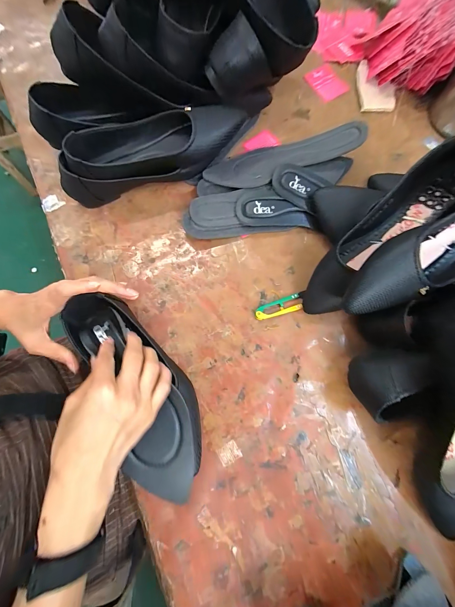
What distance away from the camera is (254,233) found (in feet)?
1.231

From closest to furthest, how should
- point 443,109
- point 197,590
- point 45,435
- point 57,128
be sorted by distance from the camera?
point 197,590 → point 45,435 → point 57,128 → point 443,109

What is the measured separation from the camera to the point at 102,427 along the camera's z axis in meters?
0.214

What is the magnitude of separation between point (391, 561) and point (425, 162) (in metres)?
0.458

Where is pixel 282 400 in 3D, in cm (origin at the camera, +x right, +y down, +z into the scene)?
(7.3, 12.7, 31.9)

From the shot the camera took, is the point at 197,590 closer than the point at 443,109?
Yes

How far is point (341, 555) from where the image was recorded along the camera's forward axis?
0.925ft

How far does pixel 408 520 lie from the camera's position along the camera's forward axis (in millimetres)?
292

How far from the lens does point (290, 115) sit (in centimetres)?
43.0

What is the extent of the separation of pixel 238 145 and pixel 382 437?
0.489 meters

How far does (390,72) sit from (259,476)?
0.659m

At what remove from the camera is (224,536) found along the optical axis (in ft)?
0.937

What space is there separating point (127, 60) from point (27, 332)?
1.170 feet

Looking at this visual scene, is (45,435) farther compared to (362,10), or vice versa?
(362,10)

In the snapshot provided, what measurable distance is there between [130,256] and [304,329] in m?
0.280

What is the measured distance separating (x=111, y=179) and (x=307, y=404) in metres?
0.411

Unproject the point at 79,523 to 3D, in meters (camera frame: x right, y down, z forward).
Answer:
(-0.125, 0.185, 0.204)

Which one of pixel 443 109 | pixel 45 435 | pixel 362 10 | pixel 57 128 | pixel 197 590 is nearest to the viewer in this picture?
pixel 197 590

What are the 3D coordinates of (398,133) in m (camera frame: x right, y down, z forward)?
(0.292, -0.289, 0.412)

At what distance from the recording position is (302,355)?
33.3 centimetres

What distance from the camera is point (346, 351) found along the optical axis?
13.01 inches

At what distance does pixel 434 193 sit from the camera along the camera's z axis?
12.00 inches

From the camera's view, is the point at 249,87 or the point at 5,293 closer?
the point at 5,293
